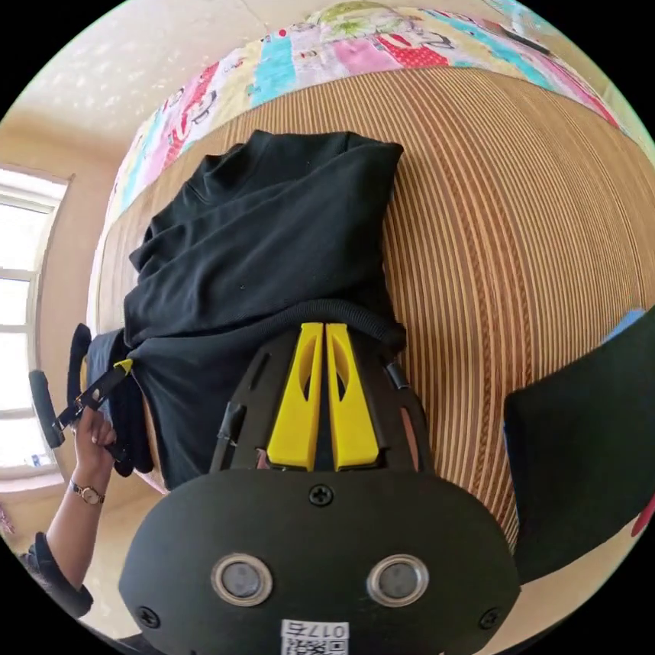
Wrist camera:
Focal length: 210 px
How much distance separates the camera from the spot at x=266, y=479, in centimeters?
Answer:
4.6 centimeters.
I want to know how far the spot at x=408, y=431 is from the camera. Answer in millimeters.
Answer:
67 millimeters.
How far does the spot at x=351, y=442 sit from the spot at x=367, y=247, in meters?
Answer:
0.124 meters.
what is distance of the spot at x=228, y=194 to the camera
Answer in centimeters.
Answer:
19.5 centimeters.
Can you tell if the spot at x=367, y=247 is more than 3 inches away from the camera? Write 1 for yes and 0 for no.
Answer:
1
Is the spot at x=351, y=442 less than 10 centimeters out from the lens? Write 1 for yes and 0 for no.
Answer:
1
